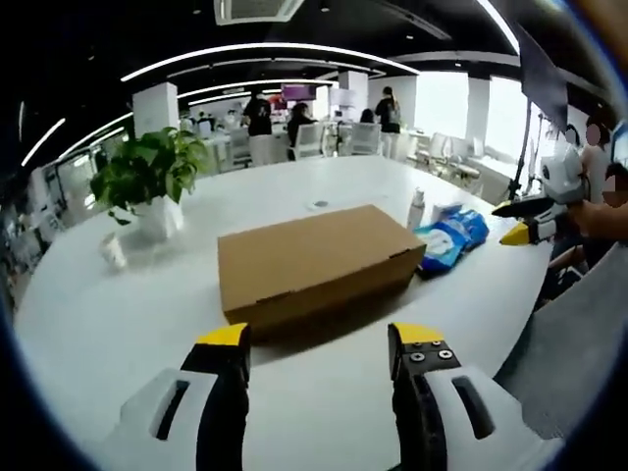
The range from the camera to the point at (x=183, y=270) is 368 mm.
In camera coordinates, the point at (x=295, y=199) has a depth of 653 mm.
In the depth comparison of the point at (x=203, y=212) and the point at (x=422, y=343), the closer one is the point at (x=422, y=343).
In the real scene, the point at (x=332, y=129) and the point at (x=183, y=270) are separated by 4361 mm, point to point.
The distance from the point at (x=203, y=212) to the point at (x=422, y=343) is 679 mm.
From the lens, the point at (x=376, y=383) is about 202 mm away.
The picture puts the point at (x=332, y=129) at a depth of 4029 mm.
